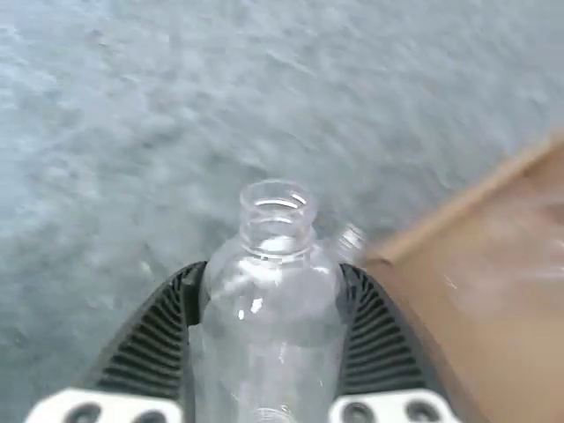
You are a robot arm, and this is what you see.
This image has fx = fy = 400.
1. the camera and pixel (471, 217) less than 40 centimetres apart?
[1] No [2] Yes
[2]
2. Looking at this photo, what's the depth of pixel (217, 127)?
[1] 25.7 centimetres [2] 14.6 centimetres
[1]
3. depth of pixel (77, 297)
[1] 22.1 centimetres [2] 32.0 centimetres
[1]
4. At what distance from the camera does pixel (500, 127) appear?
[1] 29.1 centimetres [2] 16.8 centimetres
[1]
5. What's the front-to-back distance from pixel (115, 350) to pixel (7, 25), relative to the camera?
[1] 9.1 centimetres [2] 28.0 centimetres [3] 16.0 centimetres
[3]
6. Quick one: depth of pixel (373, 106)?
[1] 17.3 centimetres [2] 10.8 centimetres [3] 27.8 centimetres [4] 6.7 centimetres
[3]
